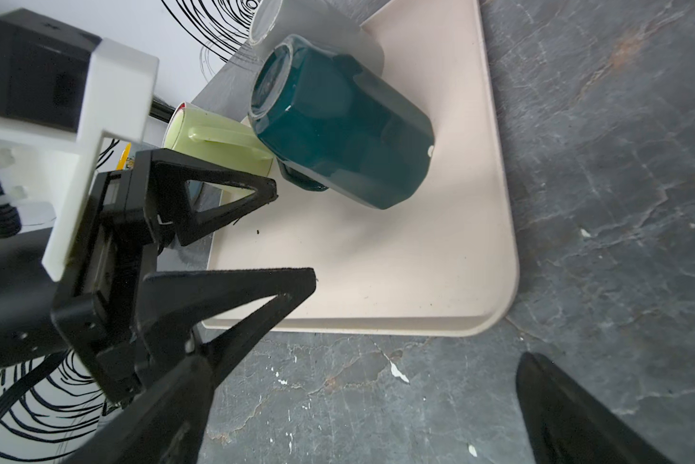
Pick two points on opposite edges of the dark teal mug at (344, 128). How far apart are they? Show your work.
Physical size ≈ 12.4 cm
Edges: (252, 94), (429, 160)
Size in the image = √((429 − 252)² + (160 − 94)²) = 189 px
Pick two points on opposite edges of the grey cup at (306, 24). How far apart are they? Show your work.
Physical size ≈ 9.8 cm
Edges: (253, 18), (368, 33)
Size in the image = √((368 − 253)² + (33 − 18)²) = 116 px
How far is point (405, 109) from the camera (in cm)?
21.4
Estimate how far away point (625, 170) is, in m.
0.153
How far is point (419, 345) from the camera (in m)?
0.200
